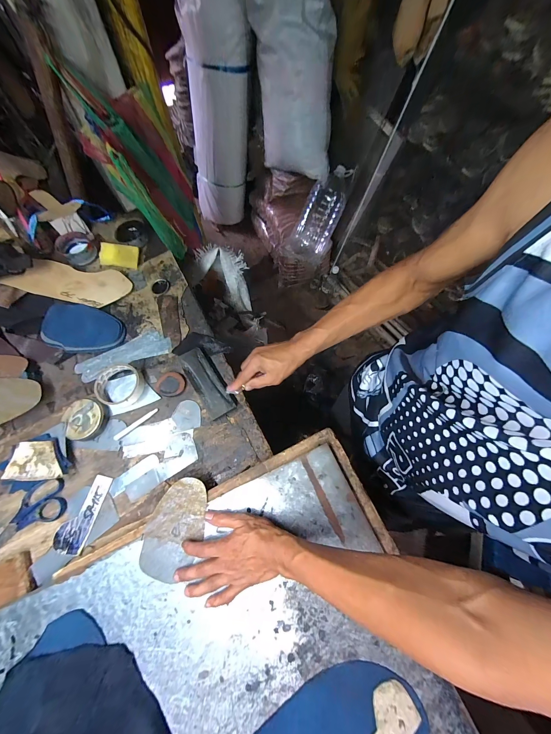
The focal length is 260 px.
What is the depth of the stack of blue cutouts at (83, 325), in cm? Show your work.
Opposite edges: (41, 325), (126, 335)
Actual span ≈ 18.8 cm
Span in pixels = √((126 − 41)² + (335 − 325)²) = 86 px
Distance from the camera = focal length × actual span ÷ span in pixels = 260 × 18.8 ÷ 86 = 56.8 cm
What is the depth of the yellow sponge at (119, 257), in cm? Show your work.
Opposite edges: (98, 253), (139, 259)
Actual span ≈ 10.2 cm
Span in pixels = √((139 − 98)² + (259 − 253)²) = 41 px
Distance from the camera = focal length × actual span ÷ span in pixels = 260 × 10.2 ÷ 41 = 64.7 cm
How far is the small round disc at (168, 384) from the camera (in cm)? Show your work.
Opposite edges: (155, 385), (186, 385)
Actual span ≈ 6.2 cm
Span in pixels = 186 − 155 = 31 px
Distance from the camera = focal length × actual span ÷ span in pixels = 260 × 6.2 ÷ 31 = 52.0 cm
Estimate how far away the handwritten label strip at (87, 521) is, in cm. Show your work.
Opposite edges: (99, 475), (65, 555)
Actual span ≈ 15.0 cm
Span in pixels = √((99 − 65)² + (555 − 475)²) = 87 px
Distance from the camera = focal length × actual span ÷ span in pixels = 260 × 15.0 ÷ 87 = 44.8 cm
